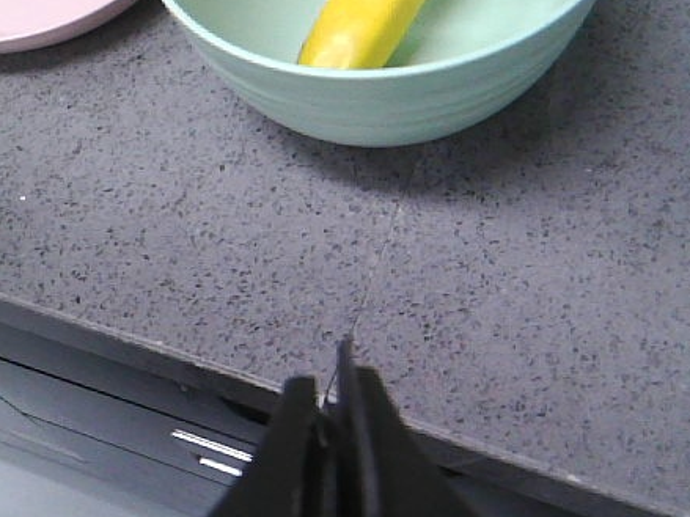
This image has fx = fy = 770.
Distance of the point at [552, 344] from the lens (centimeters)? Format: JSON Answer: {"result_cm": 31.1}
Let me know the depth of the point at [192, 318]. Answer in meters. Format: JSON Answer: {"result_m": 0.330}
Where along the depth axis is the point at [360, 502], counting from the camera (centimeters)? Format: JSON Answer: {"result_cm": 8.3}
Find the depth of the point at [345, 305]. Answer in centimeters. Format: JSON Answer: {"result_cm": 32.7}
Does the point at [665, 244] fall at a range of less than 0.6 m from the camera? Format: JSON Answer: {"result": true}
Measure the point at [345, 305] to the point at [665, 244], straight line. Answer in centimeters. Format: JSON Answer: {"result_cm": 13.5}
